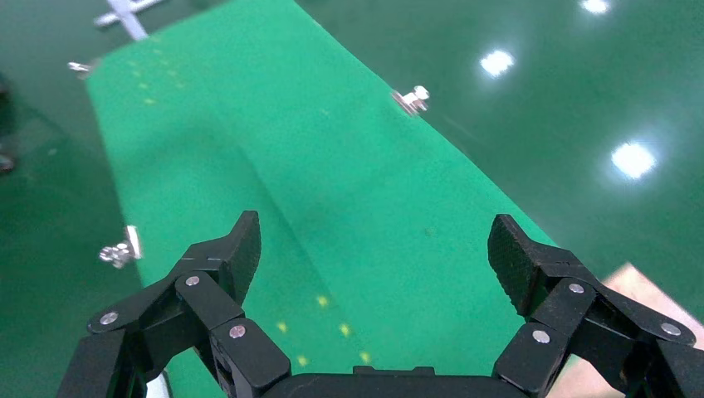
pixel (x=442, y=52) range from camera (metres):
0.741
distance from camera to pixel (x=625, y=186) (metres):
0.541
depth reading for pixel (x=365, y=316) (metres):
0.523
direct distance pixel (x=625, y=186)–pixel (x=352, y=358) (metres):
0.478
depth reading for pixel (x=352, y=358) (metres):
0.500
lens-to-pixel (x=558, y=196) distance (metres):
0.556
